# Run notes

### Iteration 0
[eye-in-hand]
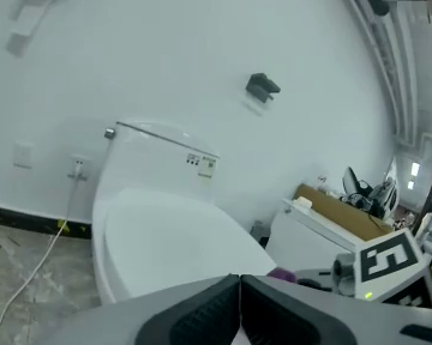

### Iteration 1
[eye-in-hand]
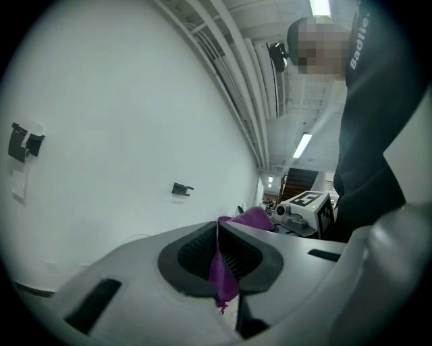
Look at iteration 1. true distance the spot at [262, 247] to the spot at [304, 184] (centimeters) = 528
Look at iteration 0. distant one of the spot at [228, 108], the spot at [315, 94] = spot at [315, 94]
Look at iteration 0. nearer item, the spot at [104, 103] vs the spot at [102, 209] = spot at [102, 209]
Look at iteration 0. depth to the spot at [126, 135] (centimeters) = 50
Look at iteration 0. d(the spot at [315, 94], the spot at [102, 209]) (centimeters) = 154
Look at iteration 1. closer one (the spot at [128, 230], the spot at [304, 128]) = spot at [128, 230]
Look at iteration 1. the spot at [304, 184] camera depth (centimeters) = 366
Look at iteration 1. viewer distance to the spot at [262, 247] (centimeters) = 6
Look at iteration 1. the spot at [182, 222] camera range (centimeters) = 98
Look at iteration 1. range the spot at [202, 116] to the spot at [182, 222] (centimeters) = 117
